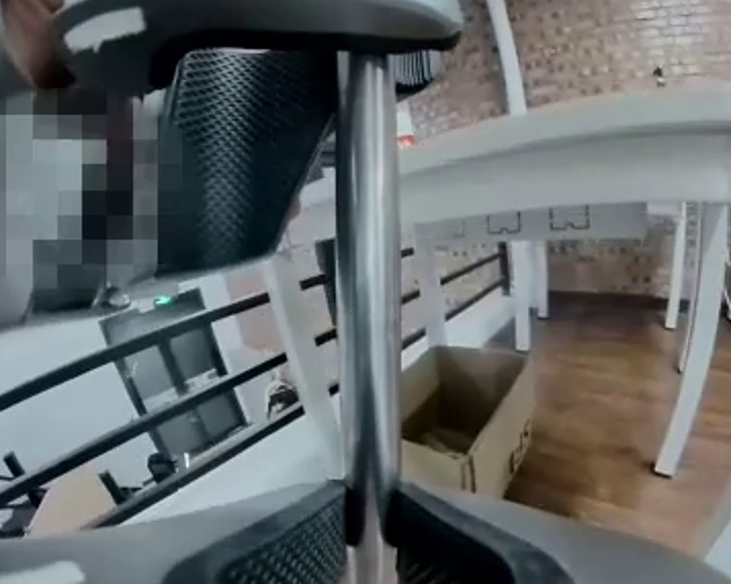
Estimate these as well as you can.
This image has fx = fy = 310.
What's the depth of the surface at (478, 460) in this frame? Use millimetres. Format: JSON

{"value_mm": 452}

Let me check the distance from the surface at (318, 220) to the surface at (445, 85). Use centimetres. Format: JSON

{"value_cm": 218.1}

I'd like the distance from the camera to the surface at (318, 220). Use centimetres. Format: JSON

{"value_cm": 42.7}

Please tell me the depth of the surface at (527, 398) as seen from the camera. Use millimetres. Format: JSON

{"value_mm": 671}

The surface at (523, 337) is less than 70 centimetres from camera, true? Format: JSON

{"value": false}

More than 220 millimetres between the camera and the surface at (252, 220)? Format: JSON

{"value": false}

